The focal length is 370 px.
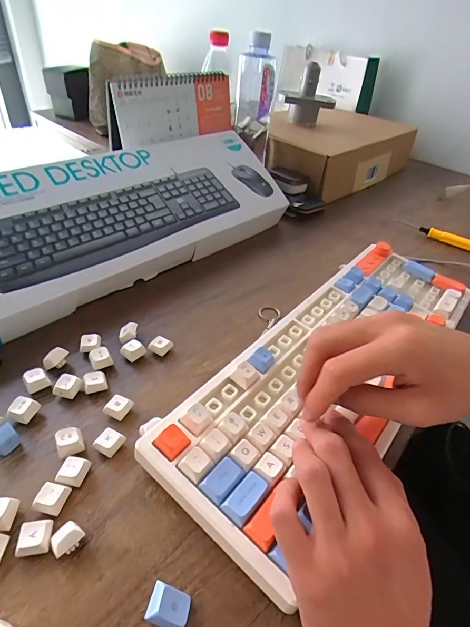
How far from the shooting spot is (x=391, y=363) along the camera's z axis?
21.8 cm

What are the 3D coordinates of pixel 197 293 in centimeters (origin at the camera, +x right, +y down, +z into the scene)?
(-4.5, -2.3, 43.8)

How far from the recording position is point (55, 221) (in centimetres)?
38.4

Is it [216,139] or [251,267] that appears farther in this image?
[216,139]

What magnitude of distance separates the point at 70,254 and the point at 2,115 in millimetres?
2353

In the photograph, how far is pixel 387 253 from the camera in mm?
481

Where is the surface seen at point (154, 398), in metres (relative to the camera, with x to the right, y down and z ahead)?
(-0.070, 0.073, 0.319)

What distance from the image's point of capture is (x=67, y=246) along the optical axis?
377mm

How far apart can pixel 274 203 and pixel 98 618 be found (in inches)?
19.62

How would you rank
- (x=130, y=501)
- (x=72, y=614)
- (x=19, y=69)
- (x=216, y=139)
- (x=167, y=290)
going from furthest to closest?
(x=19, y=69) > (x=216, y=139) > (x=167, y=290) > (x=130, y=501) > (x=72, y=614)

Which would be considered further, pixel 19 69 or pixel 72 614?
pixel 19 69

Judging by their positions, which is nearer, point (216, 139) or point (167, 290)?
point (167, 290)

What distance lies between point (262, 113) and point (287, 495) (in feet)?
2.016

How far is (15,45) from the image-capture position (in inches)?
79.10

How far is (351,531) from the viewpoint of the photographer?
198mm

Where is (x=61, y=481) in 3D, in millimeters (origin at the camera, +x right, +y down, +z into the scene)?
(-118, 115, 252)

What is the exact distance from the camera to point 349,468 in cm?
21.5

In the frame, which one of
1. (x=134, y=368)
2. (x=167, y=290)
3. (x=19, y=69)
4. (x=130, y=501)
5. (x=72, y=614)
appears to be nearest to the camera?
(x=72, y=614)

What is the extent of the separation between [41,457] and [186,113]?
51.1 centimetres

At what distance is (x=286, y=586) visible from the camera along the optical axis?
206 mm

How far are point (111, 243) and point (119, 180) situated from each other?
0.092 metres

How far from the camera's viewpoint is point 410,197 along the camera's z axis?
757 mm

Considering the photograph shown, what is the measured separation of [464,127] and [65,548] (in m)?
1.028
